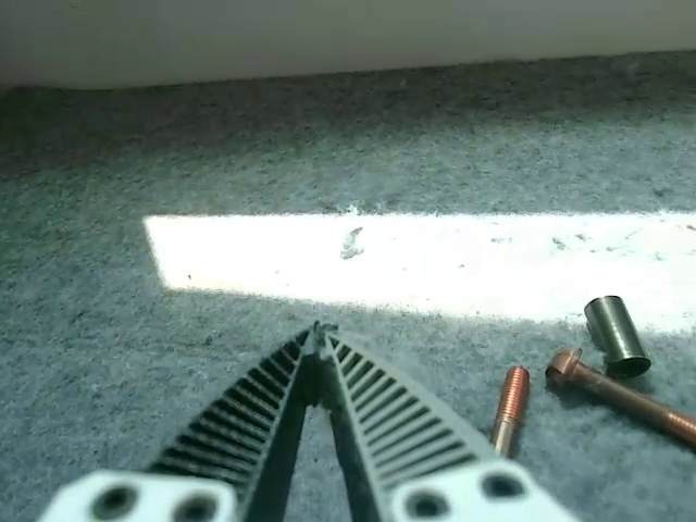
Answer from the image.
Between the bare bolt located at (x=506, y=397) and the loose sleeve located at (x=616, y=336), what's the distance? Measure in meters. 0.056
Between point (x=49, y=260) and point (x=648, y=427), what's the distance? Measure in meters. 0.354
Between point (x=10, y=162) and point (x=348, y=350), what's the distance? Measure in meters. 0.438
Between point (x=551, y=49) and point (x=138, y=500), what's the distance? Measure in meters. 0.447
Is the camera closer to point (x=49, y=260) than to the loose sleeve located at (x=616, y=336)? no
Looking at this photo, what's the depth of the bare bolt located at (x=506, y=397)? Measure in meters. 0.213
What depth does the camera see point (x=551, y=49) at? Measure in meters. 0.411
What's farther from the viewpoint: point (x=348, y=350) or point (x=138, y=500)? point (x=348, y=350)
